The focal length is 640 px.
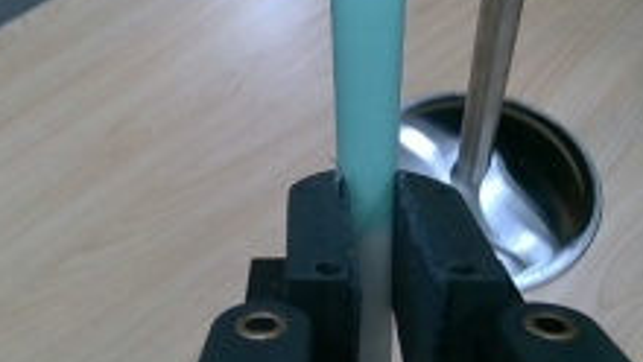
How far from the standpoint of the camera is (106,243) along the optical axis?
0.366m

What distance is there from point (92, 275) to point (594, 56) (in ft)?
1.157

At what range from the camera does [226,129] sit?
41.6cm

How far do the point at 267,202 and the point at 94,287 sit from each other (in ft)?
0.356

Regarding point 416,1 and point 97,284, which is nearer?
point 97,284

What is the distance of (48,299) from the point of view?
34.6cm

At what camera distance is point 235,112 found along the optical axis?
1.394ft

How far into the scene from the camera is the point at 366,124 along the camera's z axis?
94mm

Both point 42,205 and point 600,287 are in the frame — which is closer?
point 600,287

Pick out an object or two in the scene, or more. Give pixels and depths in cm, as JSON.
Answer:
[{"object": "spatula", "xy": [372, 30], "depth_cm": 8.5}]

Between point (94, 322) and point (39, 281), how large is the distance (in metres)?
0.046

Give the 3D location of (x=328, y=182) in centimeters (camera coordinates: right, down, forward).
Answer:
(0.1, 0.0, 10.2)

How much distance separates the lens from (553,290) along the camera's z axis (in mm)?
333

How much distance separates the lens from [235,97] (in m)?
0.433

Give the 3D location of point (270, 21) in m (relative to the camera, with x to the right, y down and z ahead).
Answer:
(-0.039, -0.120, 0.478)

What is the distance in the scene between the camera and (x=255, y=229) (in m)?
0.366

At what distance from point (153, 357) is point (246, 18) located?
270 mm

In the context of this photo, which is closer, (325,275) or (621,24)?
(325,275)
